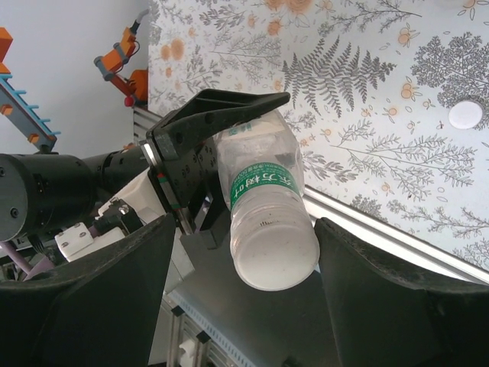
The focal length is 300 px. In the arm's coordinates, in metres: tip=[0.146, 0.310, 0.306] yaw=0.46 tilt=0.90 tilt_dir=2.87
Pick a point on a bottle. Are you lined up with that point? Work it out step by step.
Bottle: pixel (263, 183)
Where the gripper would land if lowered straight down: (242, 220)
Error right in the image ~ 0.000 m
Error up in the image ~ 0.016 m
Image right, in the arm's axes = (cos(yaw), sin(yaw)) = (cos(0.46), sin(0.46)) = (0.896, 0.444)
Image up, in the arm's axes = (-sin(yaw), cos(yaw)) = (-0.444, 0.896)
Move = error right * image right + error up * image up = 0.000 * (0.896, 0.444) + 0.016 * (-0.444, 0.896) = (-0.007, 0.014) m
Goal = tip + move = (0.146, 0.310) + (-0.007, 0.014) = (0.139, 0.324) m
Length of the move = sqrt((-0.007)**2 + 0.014**2) = 0.016 m
Lined up (within 0.02 m)? 0.016 < 0.02, so yes
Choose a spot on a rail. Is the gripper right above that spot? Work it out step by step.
Rail: pixel (376, 232)
Where the gripper would land if lowered straight down: (242, 220)
Error right in the image ~ -0.026 m (as if seen from straight overhead; perspective puts the point's pixel right of the landing spot)
Error up in the image ~ -0.128 m
Image right, in the arm's axes = (cos(yaw), sin(yaw)) = (cos(0.46), sin(0.46)) = (0.896, 0.444)
Image up, in the arm's axes = (-sin(yaw), cos(yaw)) = (-0.444, 0.896)
Move = error right * image right + error up * image up = -0.026 * (0.896, 0.444) + (-0.128) * (-0.444, 0.896) = (0.034, -0.126) m
Goal = tip + move = (0.146, 0.310) + (0.034, -0.126) = (0.180, 0.184) m
Length of the move = sqrt(0.034**2 + (-0.126)**2) = 0.131 m
Lined up (within 0.02 m)? 0.131 >= 0.02, so no
